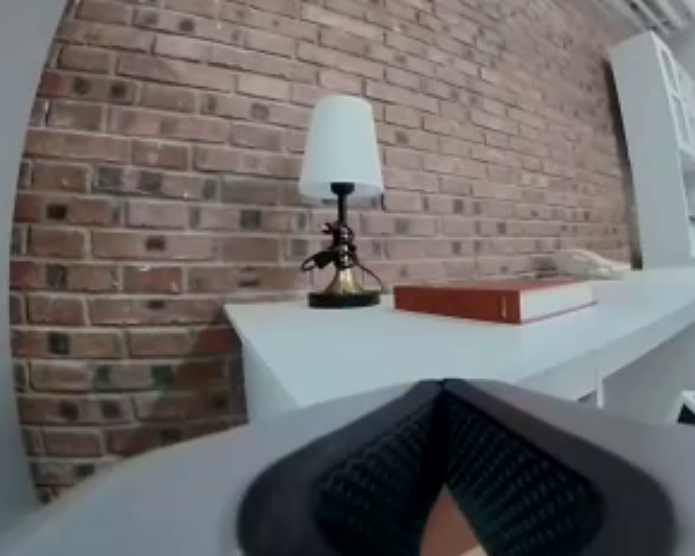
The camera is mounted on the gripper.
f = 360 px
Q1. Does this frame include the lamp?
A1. Yes.

